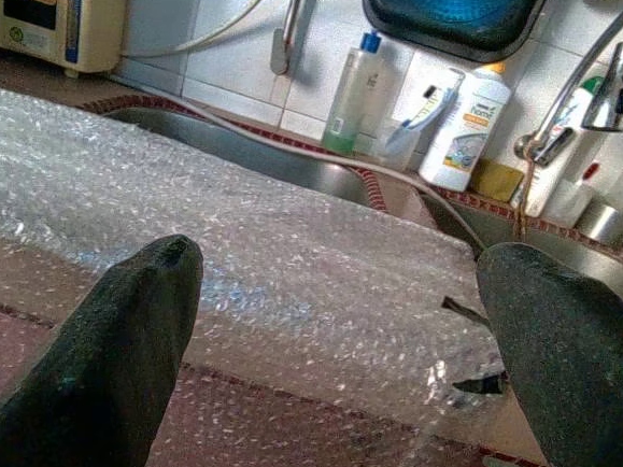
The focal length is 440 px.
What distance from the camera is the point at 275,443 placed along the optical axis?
303 mm

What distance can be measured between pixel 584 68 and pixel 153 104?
70.2 cm

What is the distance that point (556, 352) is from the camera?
0.251ft

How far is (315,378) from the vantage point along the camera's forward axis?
28.5 centimetres

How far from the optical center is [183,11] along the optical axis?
73.7cm

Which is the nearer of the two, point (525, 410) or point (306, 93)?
point (525, 410)

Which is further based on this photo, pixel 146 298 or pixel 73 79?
pixel 73 79

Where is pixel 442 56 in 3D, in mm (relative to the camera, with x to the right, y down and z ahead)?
(225, -305, 747)

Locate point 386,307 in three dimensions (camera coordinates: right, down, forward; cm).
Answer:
(5.0, 4.9, 29.5)

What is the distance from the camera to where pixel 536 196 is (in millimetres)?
778

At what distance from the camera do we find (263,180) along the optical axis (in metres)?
0.400

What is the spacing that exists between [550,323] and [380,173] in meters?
0.654

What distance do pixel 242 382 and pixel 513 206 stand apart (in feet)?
2.226

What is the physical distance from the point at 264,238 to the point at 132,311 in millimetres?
246

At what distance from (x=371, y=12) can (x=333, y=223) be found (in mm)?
490

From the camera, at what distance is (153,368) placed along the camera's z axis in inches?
2.91

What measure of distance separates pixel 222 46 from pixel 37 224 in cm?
58.8

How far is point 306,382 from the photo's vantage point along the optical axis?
28.6 cm

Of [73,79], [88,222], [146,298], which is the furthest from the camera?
[73,79]

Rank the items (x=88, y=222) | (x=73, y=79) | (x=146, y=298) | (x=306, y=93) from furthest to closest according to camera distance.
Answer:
(x=306, y=93) → (x=73, y=79) → (x=88, y=222) → (x=146, y=298)

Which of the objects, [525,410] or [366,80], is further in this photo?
[366,80]

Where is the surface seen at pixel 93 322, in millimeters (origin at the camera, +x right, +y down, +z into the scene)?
(-33, 13, 64)

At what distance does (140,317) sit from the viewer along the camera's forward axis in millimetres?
69
